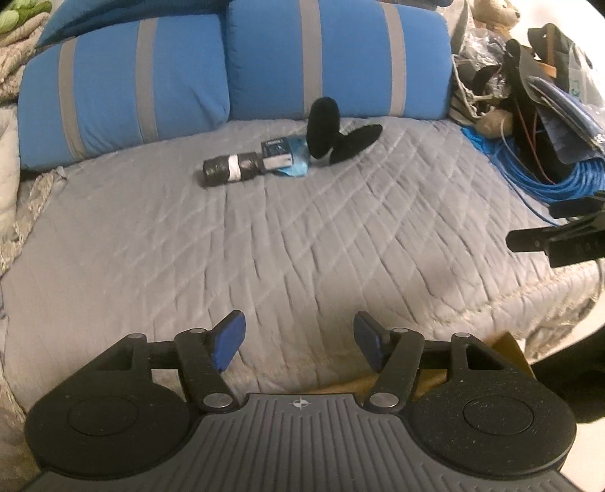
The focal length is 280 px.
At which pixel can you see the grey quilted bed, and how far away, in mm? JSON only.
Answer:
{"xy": [302, 235], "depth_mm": 367}

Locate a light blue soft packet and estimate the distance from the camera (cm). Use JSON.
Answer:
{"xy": [297, 166], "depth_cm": 46.4}

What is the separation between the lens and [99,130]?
0.483 metres

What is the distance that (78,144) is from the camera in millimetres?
477

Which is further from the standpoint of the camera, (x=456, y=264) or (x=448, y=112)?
(x=448, y=112)

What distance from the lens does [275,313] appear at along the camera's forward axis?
291 mm

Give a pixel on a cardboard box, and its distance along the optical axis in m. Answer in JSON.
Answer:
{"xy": [507, 347], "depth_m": 0.239}

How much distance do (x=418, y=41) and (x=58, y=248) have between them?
0.895m

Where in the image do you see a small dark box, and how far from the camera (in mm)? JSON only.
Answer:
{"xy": [278, 153], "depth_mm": 448}

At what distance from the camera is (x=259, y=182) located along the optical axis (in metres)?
0.449

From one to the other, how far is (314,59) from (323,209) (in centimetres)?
39.1

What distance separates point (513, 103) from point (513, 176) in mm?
221

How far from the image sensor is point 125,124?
1.654ft

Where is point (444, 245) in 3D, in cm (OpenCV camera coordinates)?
(20.0, -0.9, 35.2)

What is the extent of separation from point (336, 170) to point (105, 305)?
0.420 metres

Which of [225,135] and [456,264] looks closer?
[456,264]

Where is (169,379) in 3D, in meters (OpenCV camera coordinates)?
(-0.129, 0.125, 0.236)

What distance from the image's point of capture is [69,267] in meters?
0.320

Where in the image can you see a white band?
(232, 168)

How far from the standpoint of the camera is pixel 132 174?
483 mm

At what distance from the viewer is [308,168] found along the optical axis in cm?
48.1
